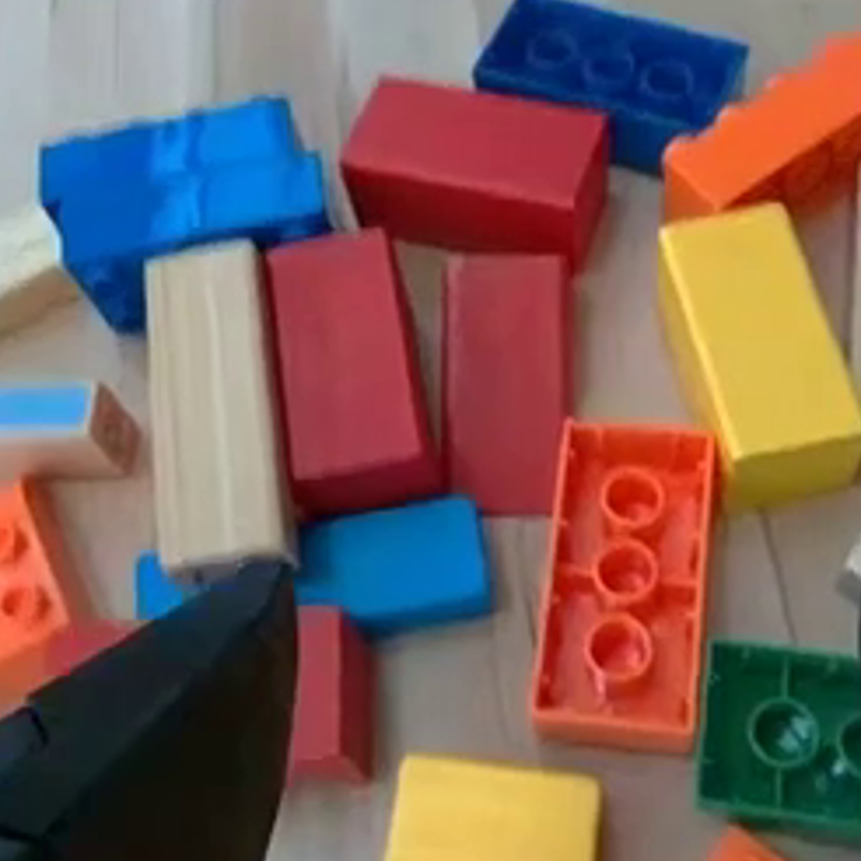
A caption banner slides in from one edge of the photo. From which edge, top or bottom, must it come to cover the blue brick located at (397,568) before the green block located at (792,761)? top
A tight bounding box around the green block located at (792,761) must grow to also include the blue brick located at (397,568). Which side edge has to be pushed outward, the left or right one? left
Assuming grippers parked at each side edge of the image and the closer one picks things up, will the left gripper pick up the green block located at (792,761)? no
